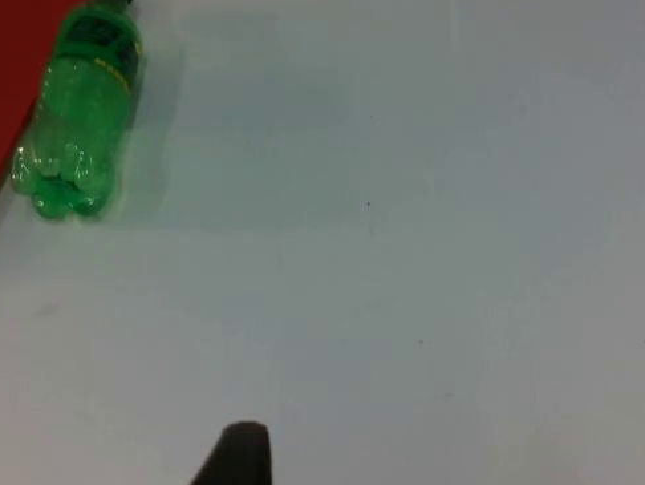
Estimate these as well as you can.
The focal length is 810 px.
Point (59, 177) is 40 mm above the table.
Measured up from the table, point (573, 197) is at 0 mm.
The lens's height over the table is 388 mm.
